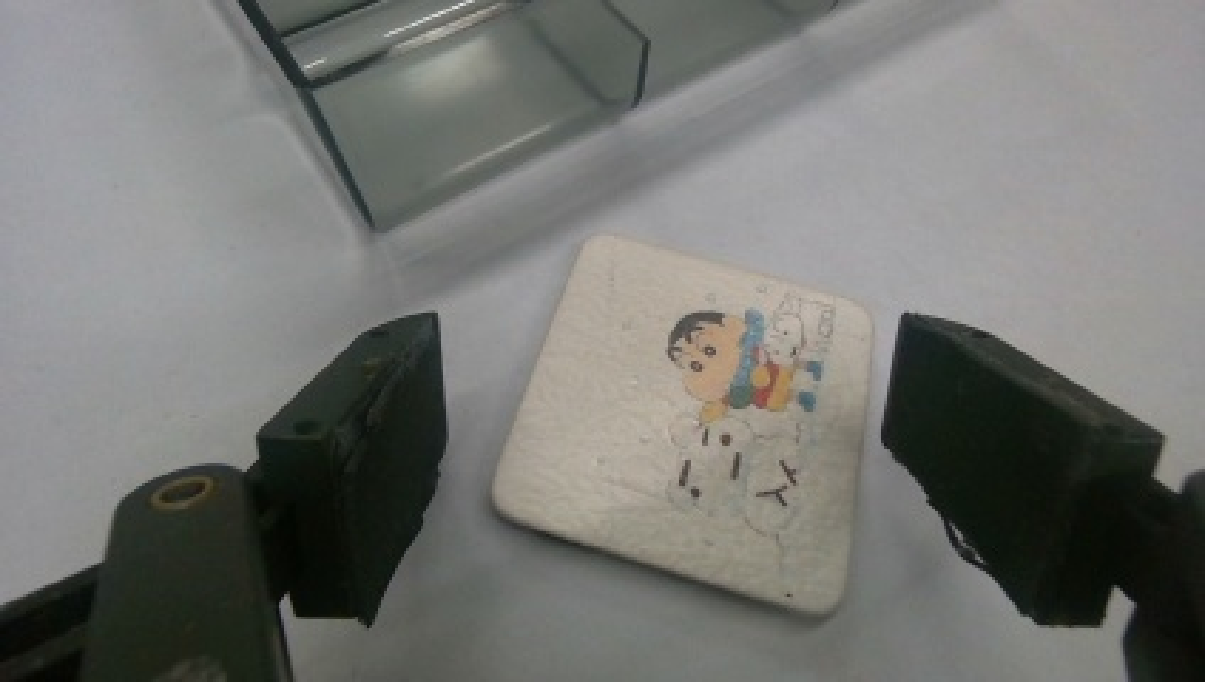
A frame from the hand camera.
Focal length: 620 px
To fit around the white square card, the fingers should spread 6 centimeters.
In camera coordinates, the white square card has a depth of 11 centimeters.
